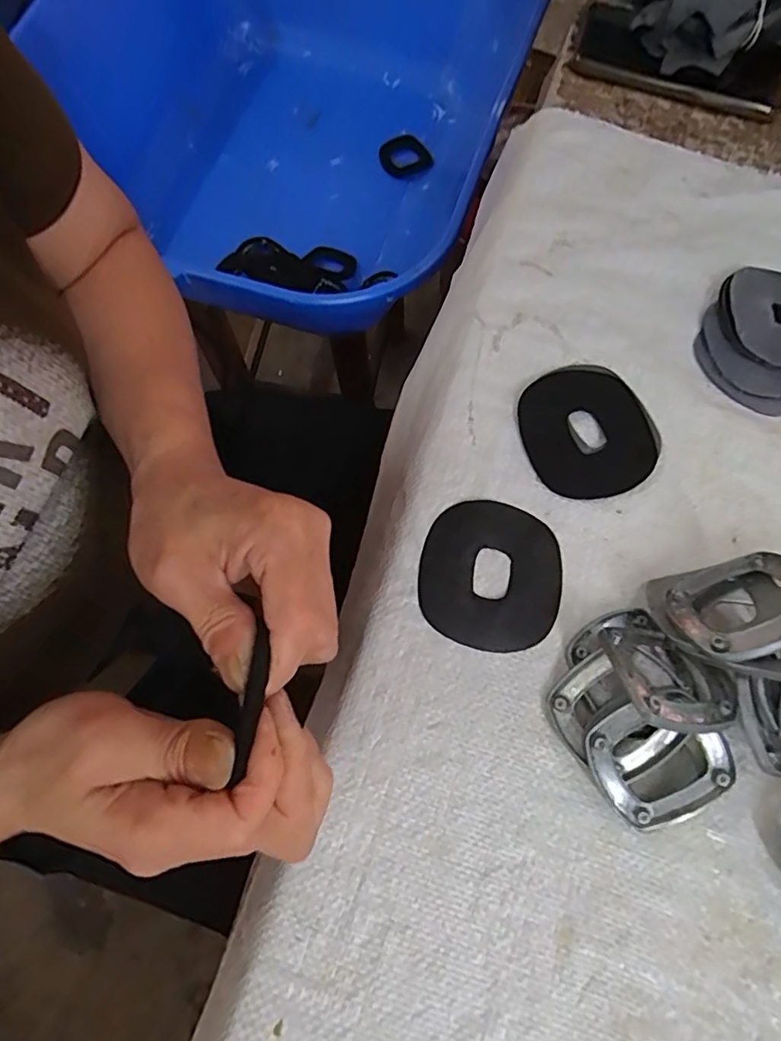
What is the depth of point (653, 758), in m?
0.266
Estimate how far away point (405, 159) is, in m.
0.730
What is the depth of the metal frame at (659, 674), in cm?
27.1
